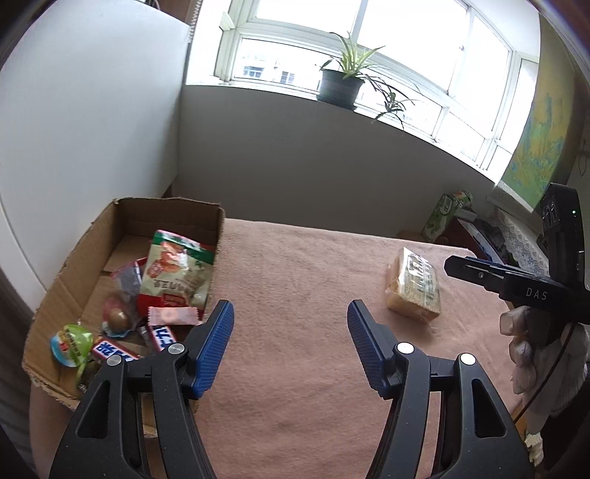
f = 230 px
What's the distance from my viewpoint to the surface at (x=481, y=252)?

64.5 cm

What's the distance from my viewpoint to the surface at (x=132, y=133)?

32.8 cm

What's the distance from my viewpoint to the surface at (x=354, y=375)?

20.1 cm

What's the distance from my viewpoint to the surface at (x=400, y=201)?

86.7 cm

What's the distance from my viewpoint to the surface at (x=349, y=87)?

57.1 cm

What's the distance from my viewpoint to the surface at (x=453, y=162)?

75.2 cm

